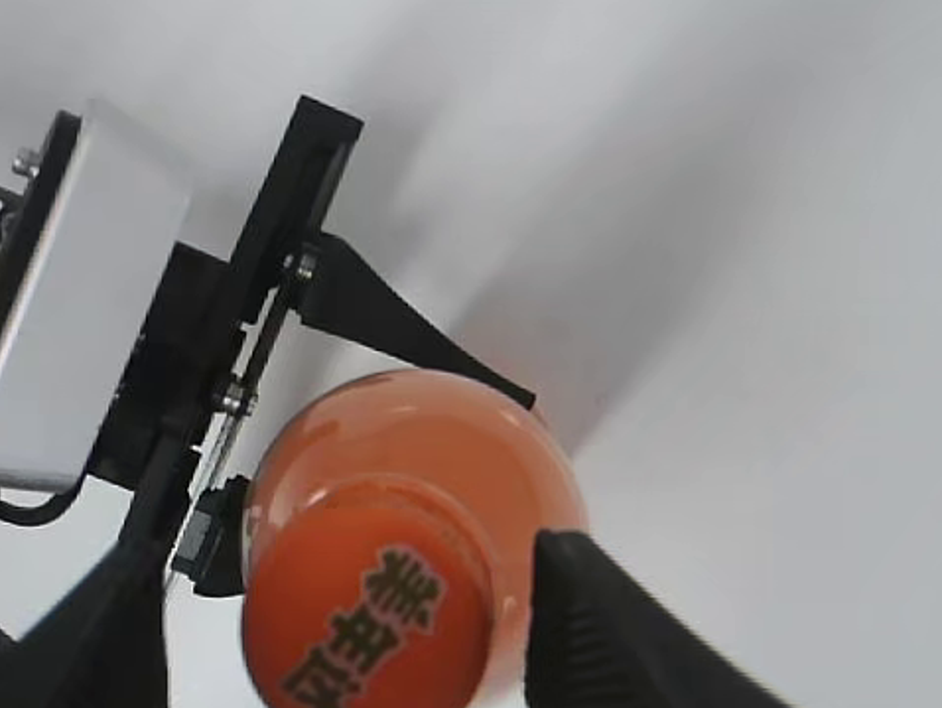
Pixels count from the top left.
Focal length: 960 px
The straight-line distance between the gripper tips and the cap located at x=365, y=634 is 1.5 centimeters.
